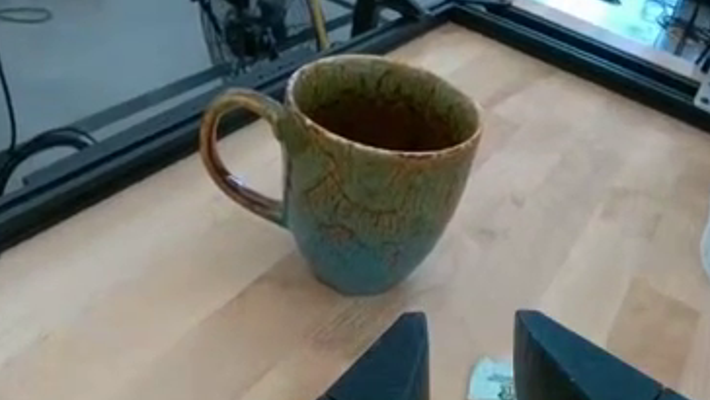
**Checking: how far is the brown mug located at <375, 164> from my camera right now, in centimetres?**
29.8 centimetres

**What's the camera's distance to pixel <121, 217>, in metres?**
0.403 metres

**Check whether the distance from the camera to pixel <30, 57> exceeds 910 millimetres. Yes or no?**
yes

